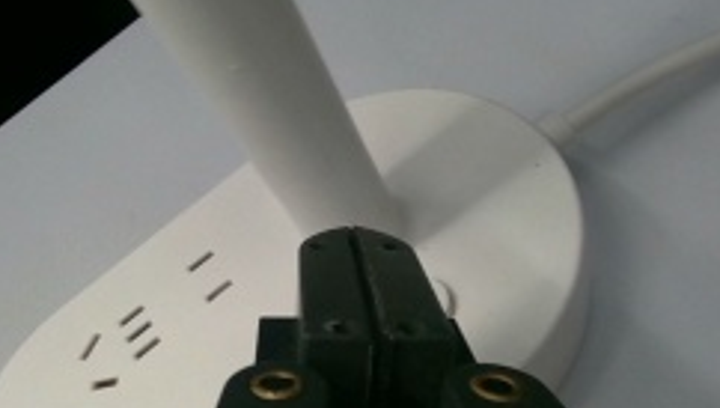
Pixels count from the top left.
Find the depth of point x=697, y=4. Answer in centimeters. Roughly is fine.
around 22 centimeters
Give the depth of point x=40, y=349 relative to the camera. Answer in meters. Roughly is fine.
around 0.18 meters
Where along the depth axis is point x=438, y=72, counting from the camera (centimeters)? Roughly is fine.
around 24 centimeters
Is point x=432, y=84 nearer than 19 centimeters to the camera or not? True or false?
false
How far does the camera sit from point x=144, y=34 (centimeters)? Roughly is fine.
around 32 centimeters
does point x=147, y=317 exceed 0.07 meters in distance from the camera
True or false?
true
